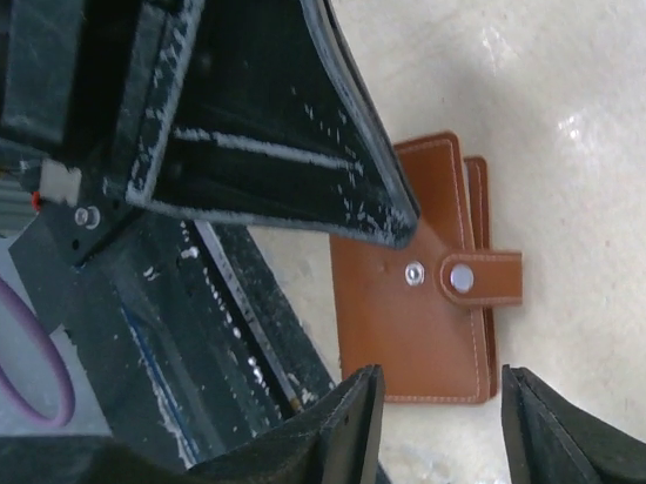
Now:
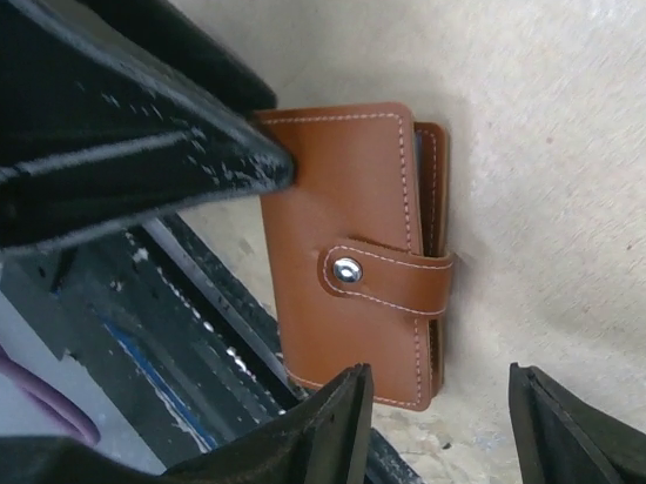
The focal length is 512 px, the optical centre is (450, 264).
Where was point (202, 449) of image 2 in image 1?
[182, 452]
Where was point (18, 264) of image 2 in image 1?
[48, 231]
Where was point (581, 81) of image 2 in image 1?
[642, 206]
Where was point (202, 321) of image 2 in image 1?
[232, 326]
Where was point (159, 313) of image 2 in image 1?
[187, 309]
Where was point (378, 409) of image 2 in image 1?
[388, 441]
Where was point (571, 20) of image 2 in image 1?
[643, 163]
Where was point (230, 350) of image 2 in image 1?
[252, 360]
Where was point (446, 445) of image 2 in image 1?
out of view
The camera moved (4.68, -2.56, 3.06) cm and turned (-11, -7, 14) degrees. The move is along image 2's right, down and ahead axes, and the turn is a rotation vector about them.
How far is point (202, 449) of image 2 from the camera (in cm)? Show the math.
Match in image 1: (182, 452)
Lens distortion: small
Corrected for the turn = (182, 452) rotated by (11, 7, -14) degrees = (305, 386)
Disparity in x = 305 - 202 = 103 px
Pixels from centre = 305 - 450 = -145 px
Depth = (focal length * move right - pixels from centre * move ahead) / disparity = (512 * 4.68 - (-145) * 3.06) / 103 = (2396.16 - (-443.7)) / 103 = 2839.86 / 103 = 27.6 cm
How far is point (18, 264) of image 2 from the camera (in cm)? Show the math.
Match in image 1: (48, 231)
Lens distortion: too large to triangulate
Depth: about 30.6 cm
